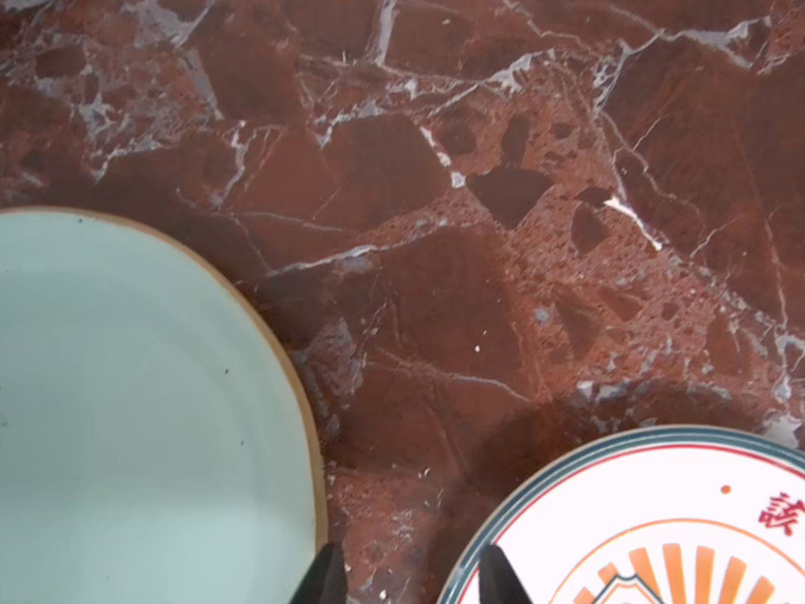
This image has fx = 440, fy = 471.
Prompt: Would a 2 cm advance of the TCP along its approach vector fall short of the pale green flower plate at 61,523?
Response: Yes.

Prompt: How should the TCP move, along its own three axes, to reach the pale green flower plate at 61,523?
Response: 12.3 cm to the left / 3.9 cm down / 4.4 cm forward.

